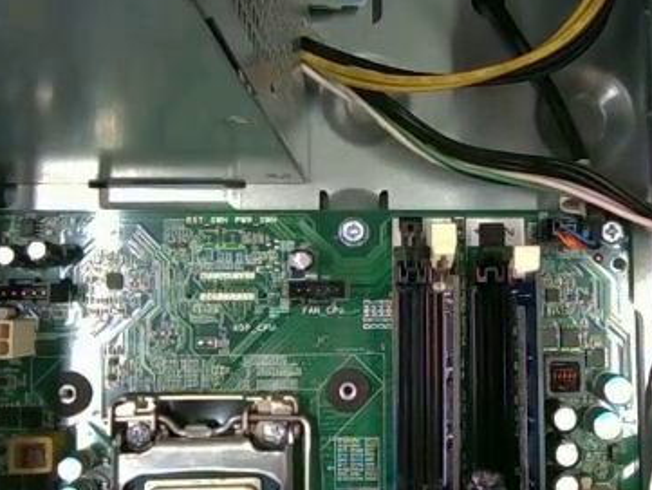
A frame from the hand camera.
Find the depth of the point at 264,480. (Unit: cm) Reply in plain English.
From the lens, the point at 264,480 is about 19.2 cm away.
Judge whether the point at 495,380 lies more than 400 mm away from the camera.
Nope.
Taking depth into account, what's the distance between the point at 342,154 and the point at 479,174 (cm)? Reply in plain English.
Measured in 3D, the distance from the point at 342,154 to the point at 479,174 is 4.1 cm.
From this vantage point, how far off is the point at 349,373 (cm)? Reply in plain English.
From the viewpoint of this photo, the point at 349,373 is 19.7 cm away.
